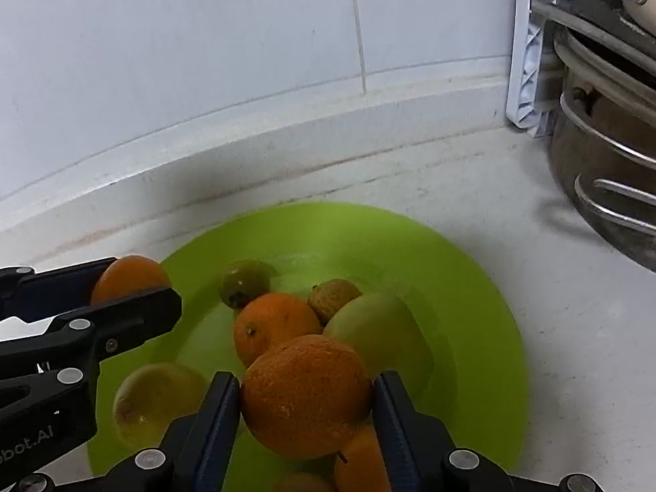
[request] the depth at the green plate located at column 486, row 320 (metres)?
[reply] Approximately 0.183 m.
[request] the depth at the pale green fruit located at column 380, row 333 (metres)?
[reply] Approximately 0.154 m.
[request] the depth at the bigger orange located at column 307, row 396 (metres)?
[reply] Approximately 0.107 m.
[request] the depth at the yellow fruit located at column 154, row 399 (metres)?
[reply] Approximately 0.147 m.
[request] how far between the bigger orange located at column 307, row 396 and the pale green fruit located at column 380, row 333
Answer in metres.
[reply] Around 0.055 m.
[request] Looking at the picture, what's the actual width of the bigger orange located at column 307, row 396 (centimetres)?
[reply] Maybe 3.8 cm.
